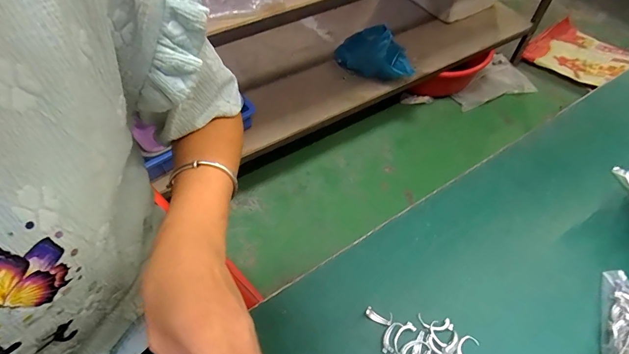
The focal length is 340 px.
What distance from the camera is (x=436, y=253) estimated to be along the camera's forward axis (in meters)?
0.29

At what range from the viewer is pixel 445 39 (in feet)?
4.32

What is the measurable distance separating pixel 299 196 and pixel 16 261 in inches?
39.51

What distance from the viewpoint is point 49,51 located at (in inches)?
6.72

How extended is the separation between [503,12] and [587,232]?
1255mm

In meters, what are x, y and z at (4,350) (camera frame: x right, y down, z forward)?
(-0.173, 0.097, 0.193)

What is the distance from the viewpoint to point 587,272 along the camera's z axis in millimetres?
287

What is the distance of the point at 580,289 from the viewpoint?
0.914 ft

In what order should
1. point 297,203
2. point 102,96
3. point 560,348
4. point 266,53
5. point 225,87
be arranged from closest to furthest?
point 102,96
point 560,348
point 225,87
point 297,203
point 266,53

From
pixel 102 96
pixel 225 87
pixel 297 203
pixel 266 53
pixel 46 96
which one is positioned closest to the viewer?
pixel 46 96

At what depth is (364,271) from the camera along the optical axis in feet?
0.91

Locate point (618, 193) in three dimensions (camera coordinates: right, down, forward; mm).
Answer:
(290, 16, 329)

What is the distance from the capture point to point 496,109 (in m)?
1.29

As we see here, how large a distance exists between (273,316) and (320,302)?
0.04 metres

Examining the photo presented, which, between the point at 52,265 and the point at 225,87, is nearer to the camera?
the point at 52,265

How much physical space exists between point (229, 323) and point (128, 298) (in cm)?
19.2

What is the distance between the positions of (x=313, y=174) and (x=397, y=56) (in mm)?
472

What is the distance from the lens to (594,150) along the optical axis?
1.160ft

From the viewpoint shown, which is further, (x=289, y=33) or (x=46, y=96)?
(x=289, y=33)

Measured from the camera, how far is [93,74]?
0.20 m

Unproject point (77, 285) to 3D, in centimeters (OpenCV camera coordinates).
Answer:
(-14.6, 6.7, 21.2)

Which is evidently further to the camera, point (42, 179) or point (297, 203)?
point (297, 203)

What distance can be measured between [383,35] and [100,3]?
0.93 m
